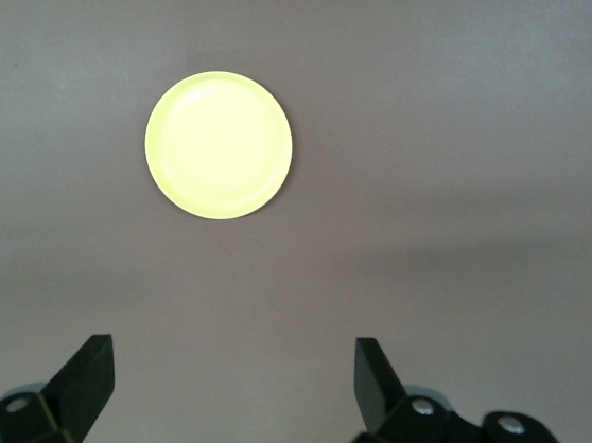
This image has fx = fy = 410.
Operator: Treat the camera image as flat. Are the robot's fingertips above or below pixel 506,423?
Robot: Above.
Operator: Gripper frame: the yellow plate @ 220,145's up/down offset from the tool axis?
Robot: Up by 85 mm.
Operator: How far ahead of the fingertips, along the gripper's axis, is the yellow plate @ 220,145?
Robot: 376 mm.
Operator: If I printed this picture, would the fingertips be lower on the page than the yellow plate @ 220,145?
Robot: Yes.
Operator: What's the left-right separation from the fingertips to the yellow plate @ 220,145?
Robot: Left by 44 mm.
